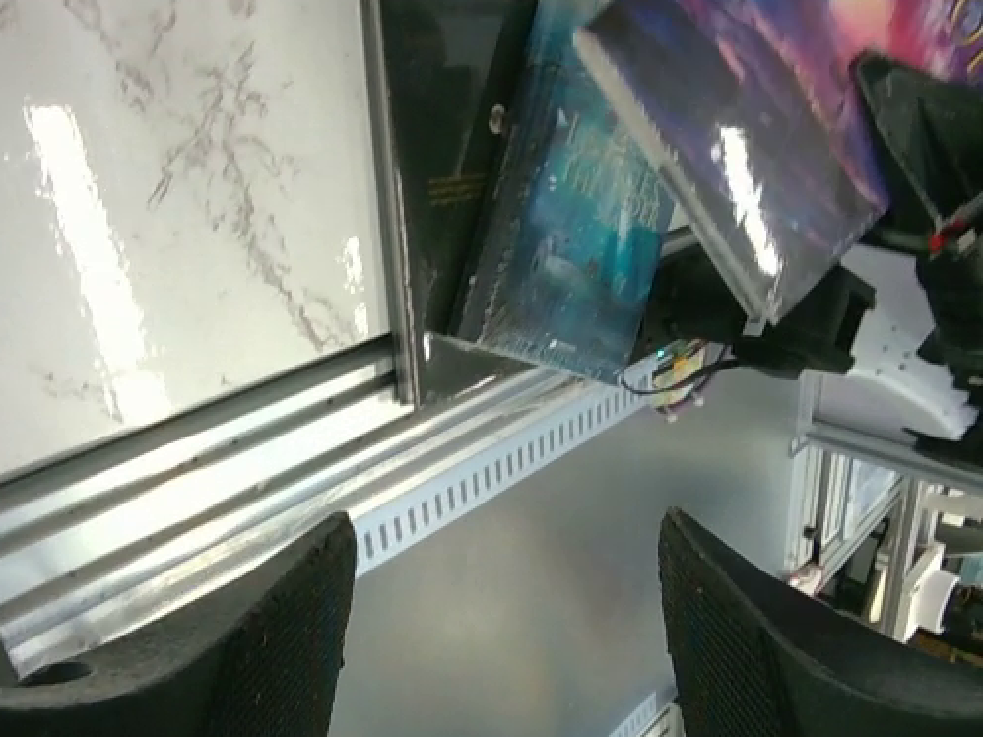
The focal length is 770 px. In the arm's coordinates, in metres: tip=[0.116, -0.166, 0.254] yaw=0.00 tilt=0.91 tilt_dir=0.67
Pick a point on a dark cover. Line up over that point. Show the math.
Dark cover: at (444, 46)
Going straight down, the gripper lands at: (70, 308)
Offset right in the image ≈ 0.191 m
Offset up in the image ≈ 0.106 m
Image right, in the arm's axes = (cos(yaw), sin(yaw)) = (cos(0.00), sin(0.00)) = (1.000, 0.000)
Image up, in the arm's axes = (-sin(yaw), cos(yaw)) = (0.000, 1.000)
Move = offset right * image right + offset up * image up = 0.191 * (1.000, 0.000) + 0.106 * (0.000, 1.000) = (0.191, 0.106) m
New position = tip + move = (0.116, -0.166) + (0.191, 0.106) = (0.307, -0.060) m
Distance to move = sqrt(0.191^2 + 0.106^2) = 0.218 m
Lined up to begin with (within 0.02 m)? 0.218 >= 0.02, so no
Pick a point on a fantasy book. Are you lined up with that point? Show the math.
Fantasy book: at (723, 52)
Going straight down, the gripper lands at: (70, 308)
Offset right in the image ≈ 0.200 m
Offset up in the image ≈ 0.096 m
Image right, in the arm's axes = (cos(yaw), sin(yaw)) = (cos(0.00), sin(0.00)) = (1.000, 0.000)
Image up, in the arm's axes = (-sin(yaw), cos(yaw)) = (0.000, 1.000)
Move = offset right * image right + offset up * image up = 0.200 * (1.000, 0.000) + 0.096 * (0.000, 1.000) = (0.200, 0.096) m
New position = tip + move = (0.116, -0.166) + (0.200, 0.096) = (0.316, -0.070) m
Distance to move = sqrt(0.200^2 + 0.096^2) = 0.222 m
Lined up (within 0.02 m)? 0.222 >= 0.02, so no
